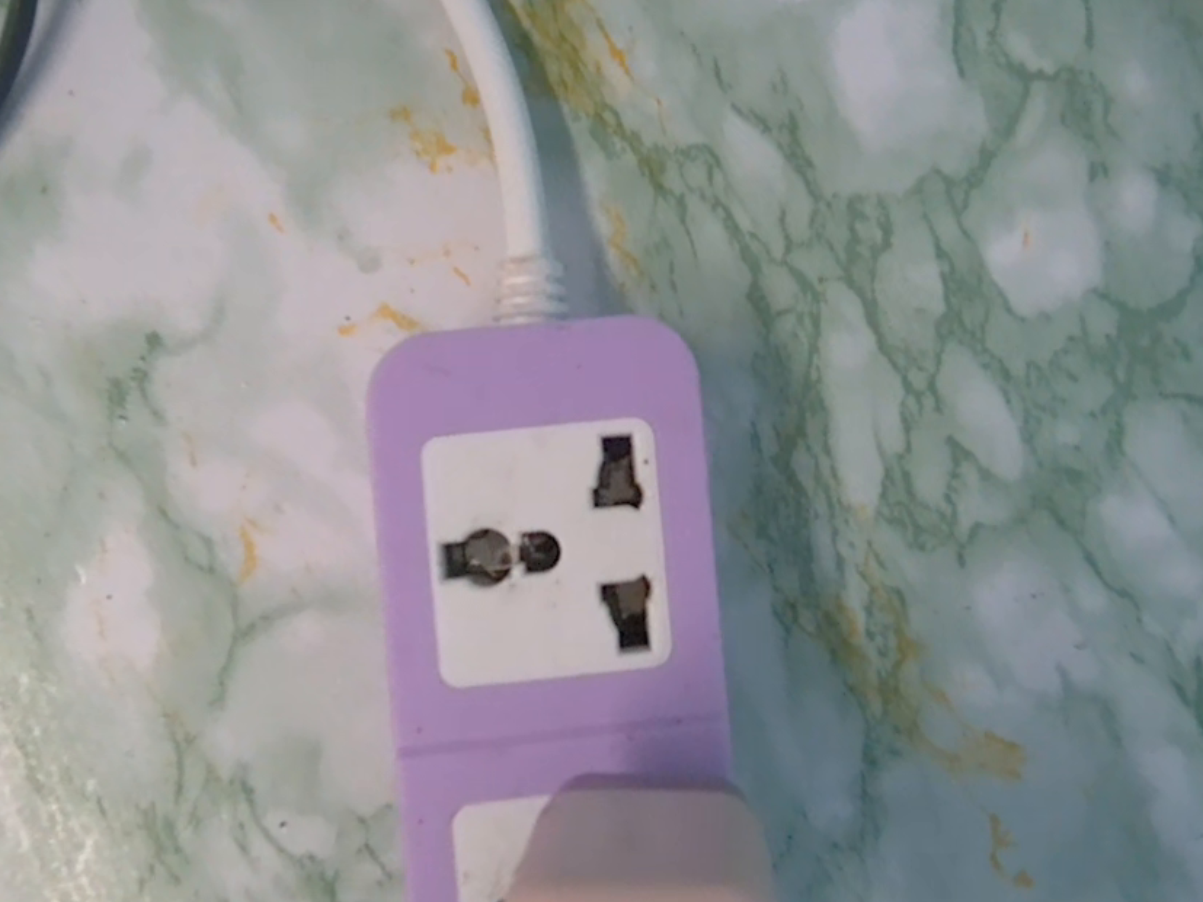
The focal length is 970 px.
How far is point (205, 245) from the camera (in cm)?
16.3
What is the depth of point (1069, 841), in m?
0.17
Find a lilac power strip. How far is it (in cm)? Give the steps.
Location: (543, 499)
Edges: (391, 693), (721, 666)
Span in the image = sqrt((721 - 391)**2 + (693 - 666)**2) = 331 px
Physical span ~ 4.6 cm
Distance = focal length * physical span / span in the image = 970 * 4.6 / 331 = 13.5 cm
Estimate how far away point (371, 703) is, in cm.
16.4
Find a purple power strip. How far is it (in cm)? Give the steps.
Location: (495, 742)
Edges: (391, 692), (721, 665)
Span in the image = sqrt((721 - 391)**2 + (692 - 665)**2) = 331 px
Physical span ~ 4.6 cm
Distance = focal length * physical span / span in the image = 970 * 4.6 / 331 = 13.5 cm
